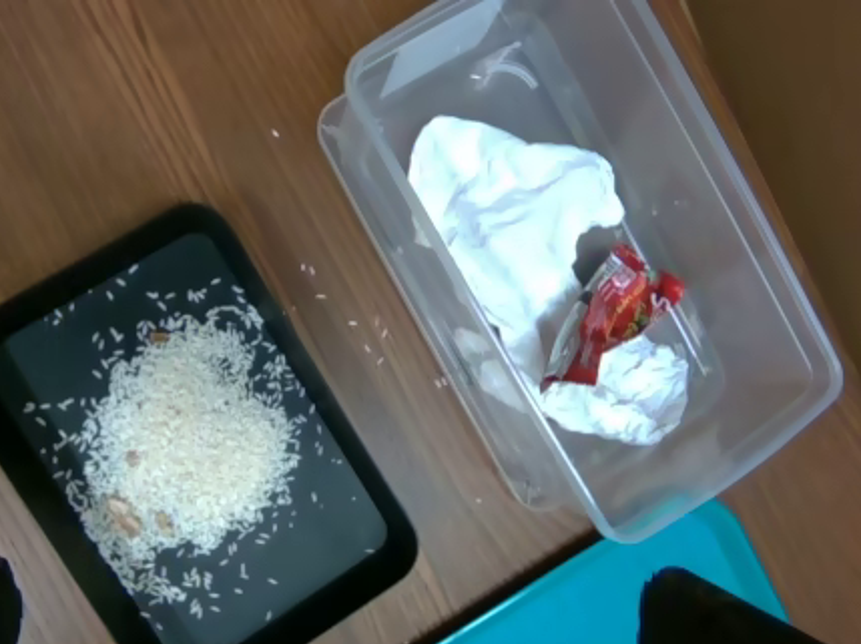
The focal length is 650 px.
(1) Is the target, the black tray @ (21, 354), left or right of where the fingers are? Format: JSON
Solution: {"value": "left"}
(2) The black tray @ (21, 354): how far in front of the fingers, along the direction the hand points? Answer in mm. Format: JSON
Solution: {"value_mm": 298}
